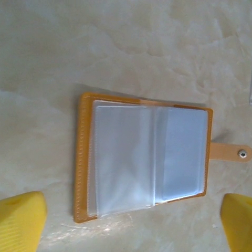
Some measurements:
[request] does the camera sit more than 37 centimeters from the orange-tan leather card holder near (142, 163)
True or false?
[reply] False
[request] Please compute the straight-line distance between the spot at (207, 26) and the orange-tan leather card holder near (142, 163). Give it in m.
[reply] Just about 0.18 meters.
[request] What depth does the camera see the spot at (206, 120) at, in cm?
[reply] Roughly 23 centimeters.
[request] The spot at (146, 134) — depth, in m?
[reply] That's 0.19 meters.
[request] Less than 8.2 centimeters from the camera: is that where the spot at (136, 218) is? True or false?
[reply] False
